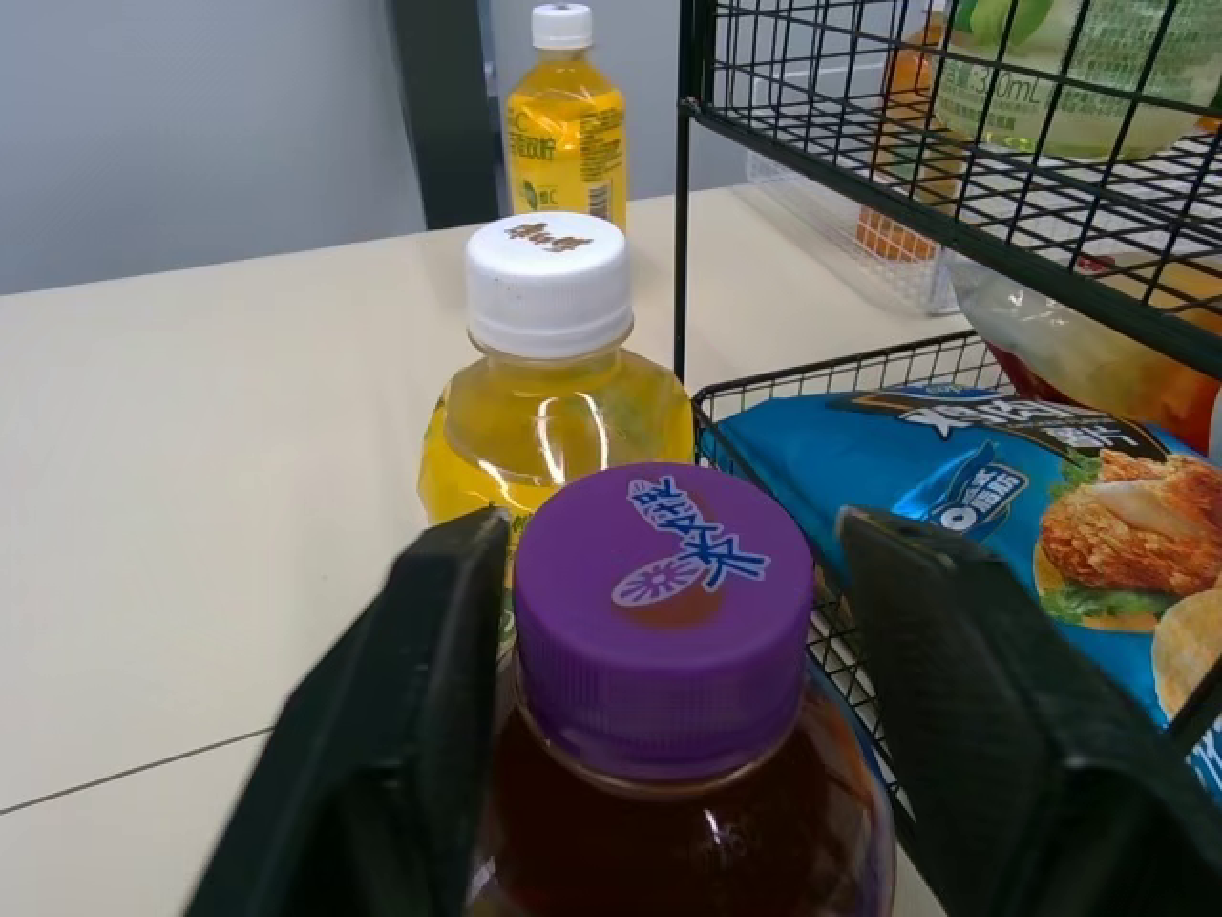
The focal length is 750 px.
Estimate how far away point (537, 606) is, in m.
0.064
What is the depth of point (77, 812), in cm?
21.0
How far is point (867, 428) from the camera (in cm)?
21.4
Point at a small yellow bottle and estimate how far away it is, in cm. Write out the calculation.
Pixel: (566, 113)
Edges: (508, 120), (622, 116)
Size in the image = √((622 - 508)² + (120 - 116)²) = 114 px
Real size ≈ 6.0 cm
Distance from the camera = focal length · real size / size in the image = 750 · 6.0 / 114 = 39.5 cm
